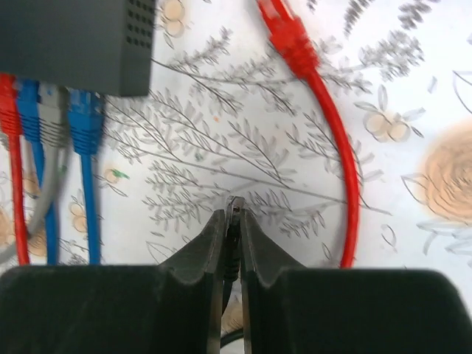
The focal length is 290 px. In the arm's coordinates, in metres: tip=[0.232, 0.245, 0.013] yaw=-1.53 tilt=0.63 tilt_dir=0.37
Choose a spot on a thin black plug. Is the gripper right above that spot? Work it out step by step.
Thin black plug: pixel (234, 209)
Spot straight below the gripper: (233, 217)
Gap right in the picture ≈ 0.000 m
Gap up in the picture ≈ 0.005 m
Picture right, in the arm's axes = (cos(yaw), sin(yaw)) = (cos(-1.53), sin(-1.53)) = (0.041, -0.999)
Picture up, in the arm's axes = (-sin(yaw), cos(yaw)) = (0.999, 0.041)
Move = gap right * picture right + gap up * picture up = 0.000 * (0.041, -0.999) + 0.005 * (0.999, 0.041) = (0.005, 0.000) m
New position = tip + move = (0.232, 0.245) + (0.005, 0.000) = (0.237, 0.245) m
Length of the move = sqrt(0.005^2 + 0.000^2) = 0.005 m
Lined up (within 0.02 m)? 0.005 < 0.02, so yes
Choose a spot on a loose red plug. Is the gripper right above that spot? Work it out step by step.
Loose red plug: pixel (284, 33)
Spot straight below the gripper: (233, 217)
Gap right in the picture ≈ 0.022 m
Gap up in the picture ≈ 0.084 m
Picture right, in the arm's axes = (cos(yaw), sin(yaw)) = (cos(-1.53), sin(-1.53)) = (0.041, -0.999)
Picture up, in the arm's axes = (-sin(yaw), cos(yaw)) = (0.999, 0.041)
Move = gap right * picture right + gap up * picture up = 0.022 * (0.041, -0.999) + 0.084 * (0.999, 0.041) = (0.085, -0.019) m
New position = tip + move = (0.232, 0.245) + (0.085, -0.019) = (0.317, 0.226) m
Length of the move = sqrt(0.085^2 + (-0.019)^2) = 0.087 m
Lined up (within 0.02 m)? 0.087 >= 0.02, so no
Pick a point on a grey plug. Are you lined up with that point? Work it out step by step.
Grey plug: pixel (51, 122)
Spot straight below the gripper: (233, 217)
Gap right in the picture ≈ -0.091 m
Gap up in the picture ≈ 0.048 m
Picture right, in the arm's axes = (cos(yaw), sin(yaw)) = (cos(-1.53), sin(-1.53)) = (0.041, -0.999)
Picture up, in the arm's axes = (-sin(yaw), cos(yaw)) = (0.999, 0.041)
Move = gap right * picture right + gap up * picture up = -0.091 * (0.041, -0.999) + 0.048 * (0.999, 0.041) = (0.044, 0.093) m
New position = tip + move = (0.232, 0.245) + (0.044, 0.093) = (0.276, 0.338) m
Length of the move = sqrt(0.044^2 + 0.093^2) = 0.103 m
Lined up (within 0.02 m)? 0.103 >= 0.02, so no
